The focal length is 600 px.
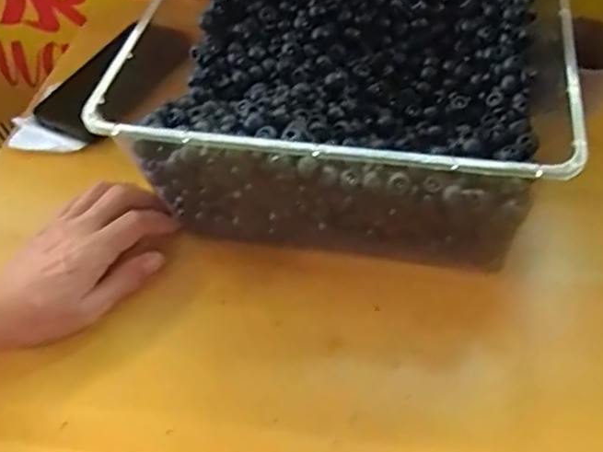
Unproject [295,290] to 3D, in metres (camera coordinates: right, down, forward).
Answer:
(-0.004, 0.048, 0.456)

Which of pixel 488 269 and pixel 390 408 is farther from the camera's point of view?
pixel 488 269

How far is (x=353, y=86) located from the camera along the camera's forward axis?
0.48 metres

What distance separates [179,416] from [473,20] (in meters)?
0.38

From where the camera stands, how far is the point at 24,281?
43.4 centimetres

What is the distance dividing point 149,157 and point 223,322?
12.9 centimetres

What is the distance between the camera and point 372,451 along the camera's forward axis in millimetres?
386

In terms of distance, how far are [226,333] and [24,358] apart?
0.467 feet

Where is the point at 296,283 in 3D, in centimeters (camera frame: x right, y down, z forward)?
(-0.3, 4.3, 45.9)

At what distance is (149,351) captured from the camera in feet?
1.45

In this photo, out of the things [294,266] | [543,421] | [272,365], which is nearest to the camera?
[543,421]

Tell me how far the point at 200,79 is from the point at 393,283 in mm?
226

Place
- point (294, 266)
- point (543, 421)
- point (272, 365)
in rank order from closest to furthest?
point (543, 421)
point (272, 365)
point (294, 266)

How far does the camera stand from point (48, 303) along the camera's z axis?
432 millimetres

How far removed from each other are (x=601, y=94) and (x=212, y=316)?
0.40 metres

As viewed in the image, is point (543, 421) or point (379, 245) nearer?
point (543, 421)

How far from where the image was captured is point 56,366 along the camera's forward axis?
44.1 cm

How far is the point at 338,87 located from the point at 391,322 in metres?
0.18

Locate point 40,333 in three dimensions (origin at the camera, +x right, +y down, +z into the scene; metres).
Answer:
(-0.182, 0.075, 0.439)

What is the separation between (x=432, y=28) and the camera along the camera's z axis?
1.628ft

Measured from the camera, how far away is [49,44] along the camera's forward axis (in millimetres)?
795

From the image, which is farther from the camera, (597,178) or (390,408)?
(597,178)

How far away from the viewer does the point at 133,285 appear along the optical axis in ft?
1.53
